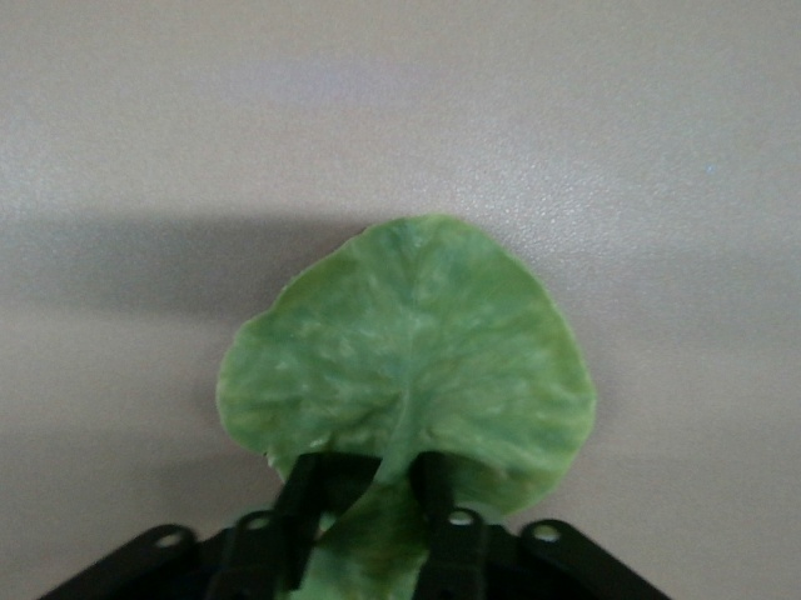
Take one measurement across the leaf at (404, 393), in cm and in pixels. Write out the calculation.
True size ≈ 9.5 cm
Endpoints: (280, 471), (551, 302)
Apparent size = sqrt((551 - 280)^2 + (471 - 302)^2) = 319 px
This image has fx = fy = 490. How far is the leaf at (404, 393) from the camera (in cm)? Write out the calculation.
Distance = focal length * true size / apparent size = 490 * 9.5 / 319 = 14.6 cm
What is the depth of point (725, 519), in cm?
16.0
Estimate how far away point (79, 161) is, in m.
0.146
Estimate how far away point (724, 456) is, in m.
0.157
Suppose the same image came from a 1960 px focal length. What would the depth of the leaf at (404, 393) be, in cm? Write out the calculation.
Distance = focal length * true size / apparent size = 1960 * 9.5 / 319 = 58.4 cm
